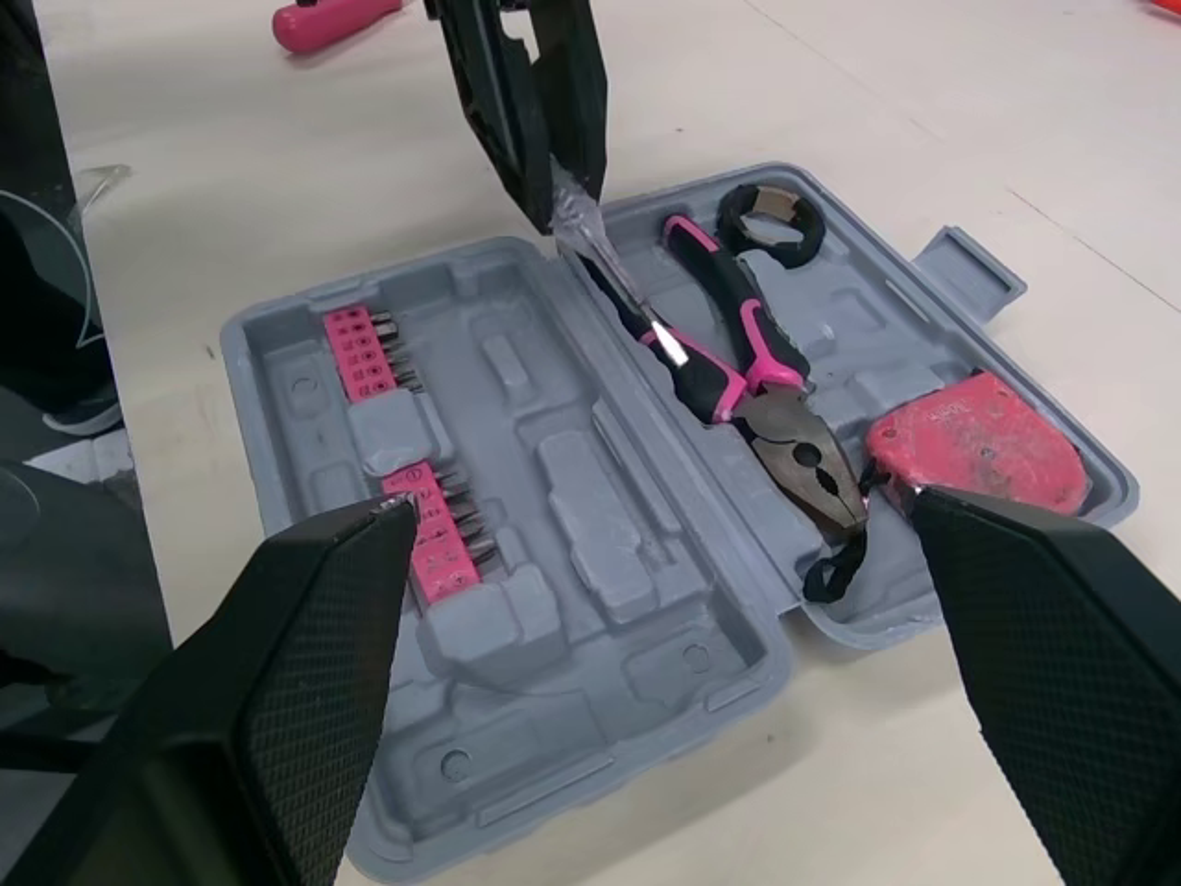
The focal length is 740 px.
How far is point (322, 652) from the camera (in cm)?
6.9
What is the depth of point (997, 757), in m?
0.082
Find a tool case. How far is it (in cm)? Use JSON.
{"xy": [617, 635], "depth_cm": 20.3}
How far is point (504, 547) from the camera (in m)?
0.218
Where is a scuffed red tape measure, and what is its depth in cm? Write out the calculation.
Location: (973, 438)
Edge pixels: (870, 433), (1072, 446)
Apparent span = √((1072 - 870)² + (446 - 433)²) = 202 px
Real span ≈ 6.3 cm
Distance = focal length × real span / apparent span = 740 × 6.3 / 202 = 23.1 cm
